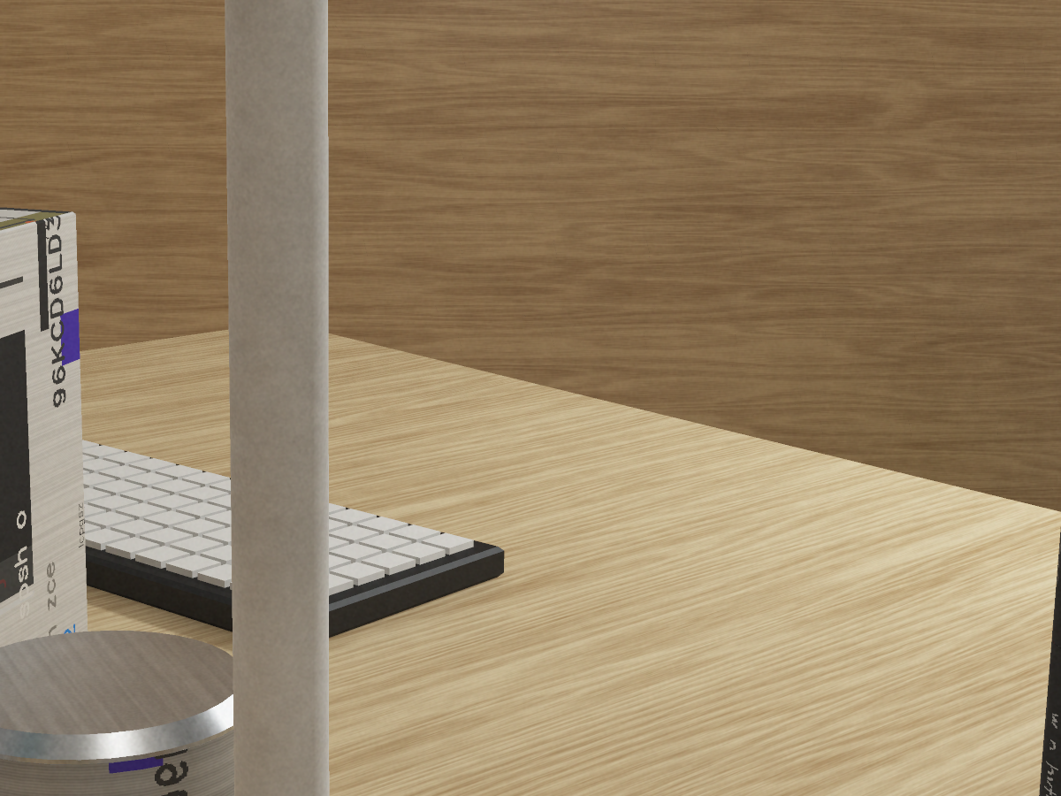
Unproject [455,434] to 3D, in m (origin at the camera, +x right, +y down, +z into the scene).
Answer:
(-0.041, 0.020, 1.154)

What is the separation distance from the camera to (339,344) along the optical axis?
139.1 cm

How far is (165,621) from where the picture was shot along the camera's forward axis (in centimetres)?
84.0

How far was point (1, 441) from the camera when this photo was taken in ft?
2.162

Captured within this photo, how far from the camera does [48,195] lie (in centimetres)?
325.4

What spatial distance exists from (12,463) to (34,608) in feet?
0.174

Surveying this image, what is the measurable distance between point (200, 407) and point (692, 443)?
28.8 centimetres

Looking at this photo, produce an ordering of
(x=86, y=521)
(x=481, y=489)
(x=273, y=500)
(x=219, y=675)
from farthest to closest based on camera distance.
(x=481, y=489)
(x=86, y=521)
(x=219, y=675)
(x=273, y=500)

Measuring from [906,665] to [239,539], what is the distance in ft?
1.761

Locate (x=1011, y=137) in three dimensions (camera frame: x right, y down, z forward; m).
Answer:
(0.795, -0.430, 3.433)

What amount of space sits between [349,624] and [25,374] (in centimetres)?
20.9

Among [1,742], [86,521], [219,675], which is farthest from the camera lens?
[86,521]

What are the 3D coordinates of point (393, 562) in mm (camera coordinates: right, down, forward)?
(-57, 68, 868)

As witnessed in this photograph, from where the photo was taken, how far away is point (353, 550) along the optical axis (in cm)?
88.2

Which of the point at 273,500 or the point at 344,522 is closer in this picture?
the point at 273,500

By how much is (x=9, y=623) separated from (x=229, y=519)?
253mm

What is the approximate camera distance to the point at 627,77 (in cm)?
332.9

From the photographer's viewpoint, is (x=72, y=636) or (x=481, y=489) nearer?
(x=72, y=636)

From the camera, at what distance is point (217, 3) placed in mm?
3221

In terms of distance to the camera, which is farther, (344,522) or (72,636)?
(344,522)

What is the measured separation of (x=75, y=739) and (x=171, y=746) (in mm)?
20

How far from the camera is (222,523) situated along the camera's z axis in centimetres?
92.0

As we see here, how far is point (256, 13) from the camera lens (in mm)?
293
